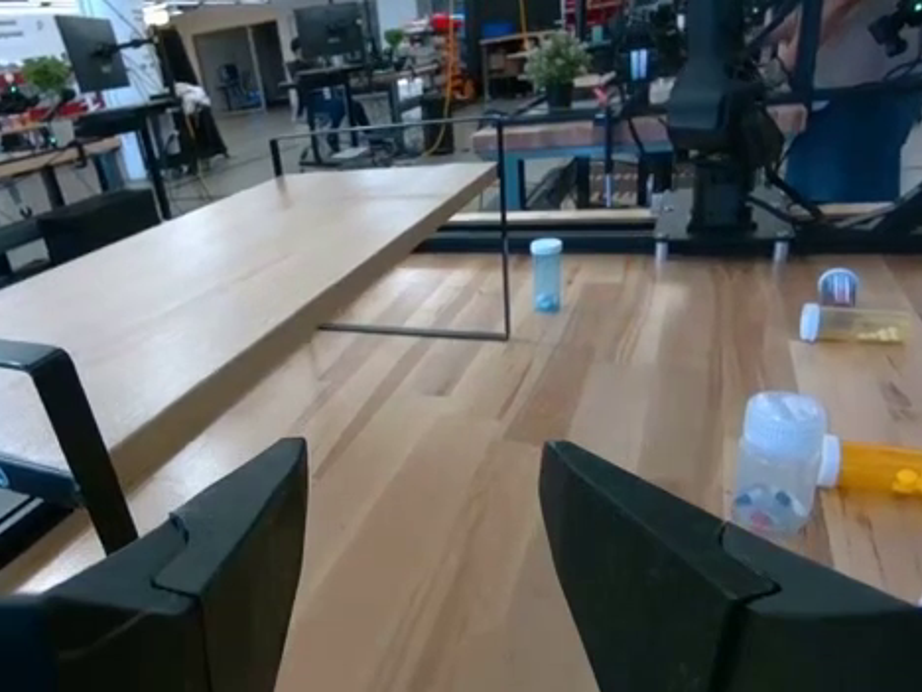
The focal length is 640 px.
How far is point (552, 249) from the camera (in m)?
0.56
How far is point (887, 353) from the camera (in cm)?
43.3
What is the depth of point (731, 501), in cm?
32.6
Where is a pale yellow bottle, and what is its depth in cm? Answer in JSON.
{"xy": [828, 322], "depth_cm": 47.2}
